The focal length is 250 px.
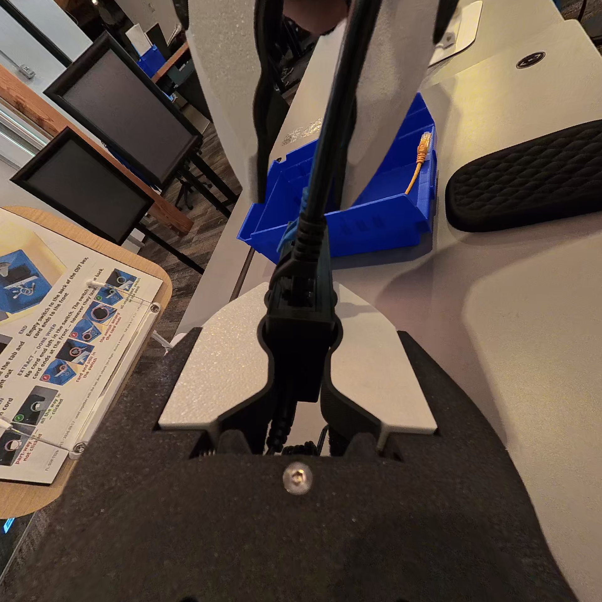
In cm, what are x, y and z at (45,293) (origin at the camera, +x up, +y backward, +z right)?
(1.0, -33.2, -33.5)

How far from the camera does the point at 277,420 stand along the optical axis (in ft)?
0.34

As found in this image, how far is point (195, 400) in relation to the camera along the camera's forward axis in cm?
6.8

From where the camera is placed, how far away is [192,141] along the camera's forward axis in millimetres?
852

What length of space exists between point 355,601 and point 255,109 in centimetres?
12.4

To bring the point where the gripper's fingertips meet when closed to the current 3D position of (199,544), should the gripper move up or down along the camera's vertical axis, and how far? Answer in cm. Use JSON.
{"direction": "down", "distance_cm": 4.7}

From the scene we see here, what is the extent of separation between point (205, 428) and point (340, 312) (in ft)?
0.21

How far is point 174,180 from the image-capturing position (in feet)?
15.04

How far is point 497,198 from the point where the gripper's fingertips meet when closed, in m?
0.31

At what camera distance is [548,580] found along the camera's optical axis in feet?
0.14

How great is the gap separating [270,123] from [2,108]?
418.5 cm

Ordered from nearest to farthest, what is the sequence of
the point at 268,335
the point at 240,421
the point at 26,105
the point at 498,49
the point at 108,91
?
the point at 240,421
the point at 268,335
the point at 498,49
the point at 108,91
the point at 26,105

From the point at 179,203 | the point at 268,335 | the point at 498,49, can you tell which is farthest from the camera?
the point at 179,203

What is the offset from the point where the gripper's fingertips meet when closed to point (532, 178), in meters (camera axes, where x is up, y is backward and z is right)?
(0.135, -0.150, 0.271)

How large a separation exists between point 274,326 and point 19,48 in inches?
238.33

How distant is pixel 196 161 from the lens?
2317 millimetres

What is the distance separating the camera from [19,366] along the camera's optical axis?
0.990 feet

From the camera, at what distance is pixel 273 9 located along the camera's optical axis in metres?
0.09

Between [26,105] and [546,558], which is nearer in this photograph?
[546,558]

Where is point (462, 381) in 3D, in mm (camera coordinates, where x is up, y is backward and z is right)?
(-79, -250, 159)

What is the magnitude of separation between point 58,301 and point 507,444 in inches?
20.73

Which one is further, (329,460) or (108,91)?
(108,91)

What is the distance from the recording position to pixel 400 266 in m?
0.35

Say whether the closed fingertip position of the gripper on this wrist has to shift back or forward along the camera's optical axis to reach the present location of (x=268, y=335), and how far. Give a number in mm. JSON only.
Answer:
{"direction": "back", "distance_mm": 53}

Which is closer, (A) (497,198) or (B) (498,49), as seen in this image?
(A) (497,198)

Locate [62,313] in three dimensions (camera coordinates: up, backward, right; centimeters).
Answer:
(-1.7, -33.7, -31.8)

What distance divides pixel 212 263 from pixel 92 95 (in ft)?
1.79
